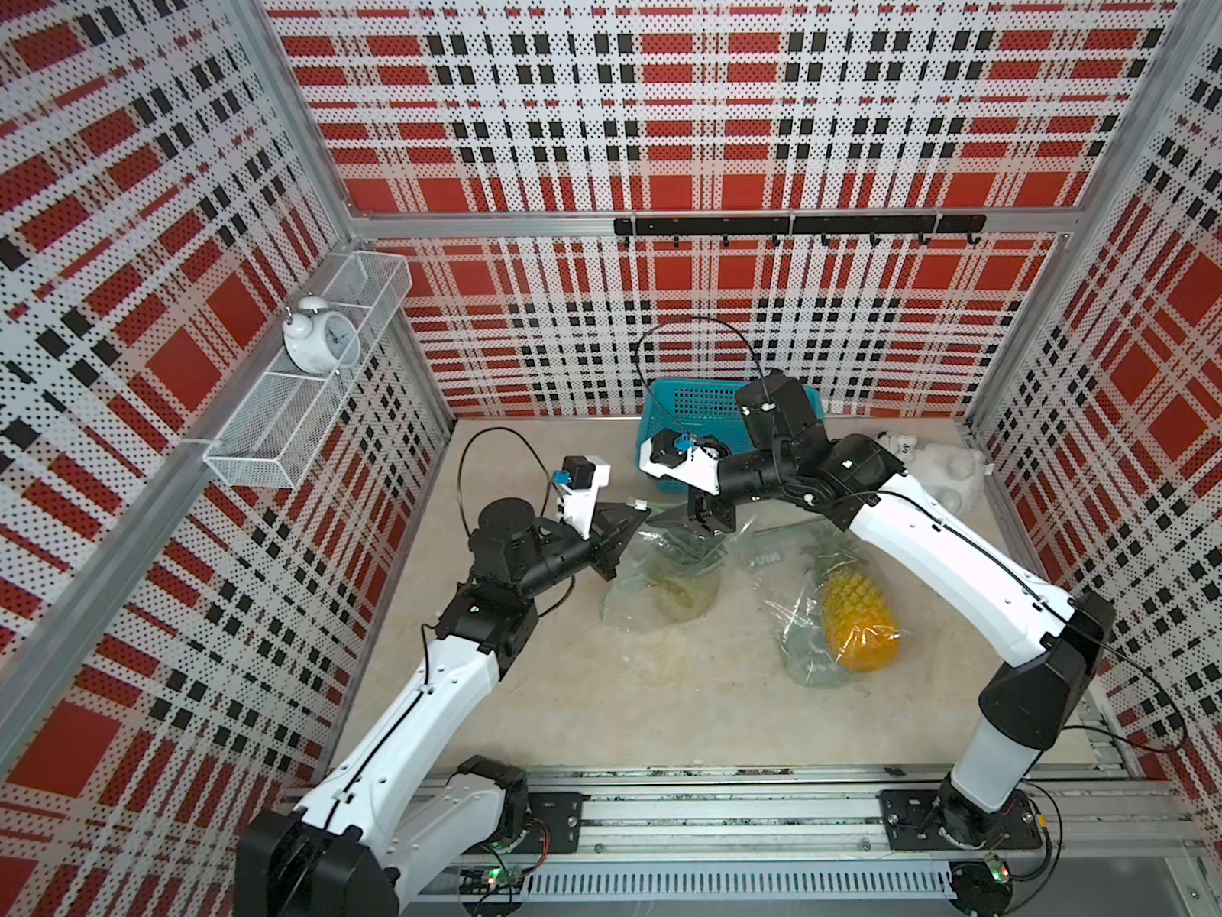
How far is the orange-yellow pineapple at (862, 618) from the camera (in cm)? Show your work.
Real span: about 16.2 cm
Endpoints: (845, 566), (879, 670)
Apparent span = sqrt((879 - 845)^2 + (670 - 566)^2) = 109 px
Focal length: about 560 px
Distance = focal length * real span / apparent span = 560 * 16.2 / 109 = 83.2 cm
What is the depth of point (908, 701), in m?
0.860
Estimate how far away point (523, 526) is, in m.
0.568
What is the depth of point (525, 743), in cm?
82.4
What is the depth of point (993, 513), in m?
1.097
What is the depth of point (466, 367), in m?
1.165
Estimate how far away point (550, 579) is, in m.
0.636
